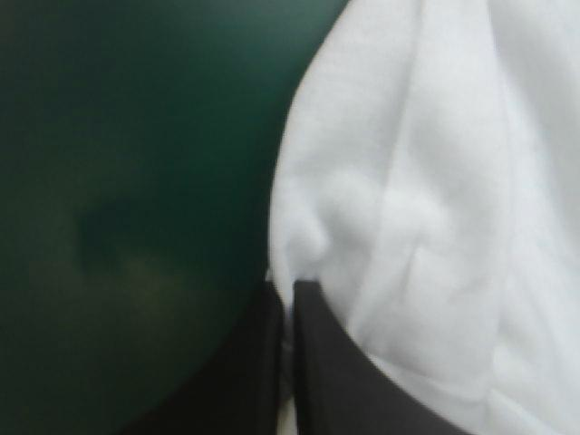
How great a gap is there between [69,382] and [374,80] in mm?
117

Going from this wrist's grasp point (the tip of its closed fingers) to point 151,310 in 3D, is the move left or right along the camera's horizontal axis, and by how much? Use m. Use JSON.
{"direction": "left", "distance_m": 0.038}

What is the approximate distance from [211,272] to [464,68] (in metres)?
0.081

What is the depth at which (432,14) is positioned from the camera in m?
0.104

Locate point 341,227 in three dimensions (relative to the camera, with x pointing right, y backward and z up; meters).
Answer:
(0.014, -0.112, -0.008)

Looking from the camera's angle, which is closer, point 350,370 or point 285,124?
point 350,370

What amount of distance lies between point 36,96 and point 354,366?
9.5cm

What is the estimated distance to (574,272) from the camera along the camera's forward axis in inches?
4.66

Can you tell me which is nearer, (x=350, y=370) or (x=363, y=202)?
(x=350, y=370)

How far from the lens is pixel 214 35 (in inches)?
4.20

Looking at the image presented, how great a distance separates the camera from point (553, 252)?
118 millimetres

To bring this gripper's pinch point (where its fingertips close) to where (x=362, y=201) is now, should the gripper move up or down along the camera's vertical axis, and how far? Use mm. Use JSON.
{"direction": "up", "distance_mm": 30}

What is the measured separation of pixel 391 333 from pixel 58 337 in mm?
90

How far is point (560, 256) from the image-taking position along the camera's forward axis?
0.387 ft

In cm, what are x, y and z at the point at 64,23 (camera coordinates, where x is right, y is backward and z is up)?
(-5.2, -10.5, 4.0)

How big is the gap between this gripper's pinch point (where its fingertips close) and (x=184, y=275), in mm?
31

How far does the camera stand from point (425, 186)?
0.111 meters

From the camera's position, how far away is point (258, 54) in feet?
0.354

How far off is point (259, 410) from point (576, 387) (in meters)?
0.103

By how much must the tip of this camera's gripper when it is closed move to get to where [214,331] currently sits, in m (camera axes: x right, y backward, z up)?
(-0.022, -0.006, -0.007)

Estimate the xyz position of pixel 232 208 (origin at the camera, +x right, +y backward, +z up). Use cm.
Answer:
(-1.4, -11.7, -0.4)

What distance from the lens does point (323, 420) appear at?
61mm

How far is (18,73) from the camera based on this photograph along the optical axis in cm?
10.8
